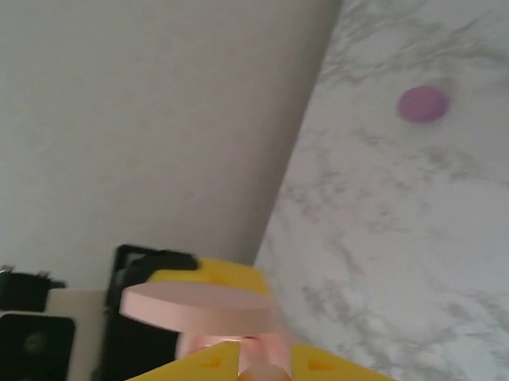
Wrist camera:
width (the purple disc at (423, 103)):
6.2 cm
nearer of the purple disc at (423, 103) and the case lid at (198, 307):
the case lid
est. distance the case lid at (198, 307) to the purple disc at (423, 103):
44.7 cm
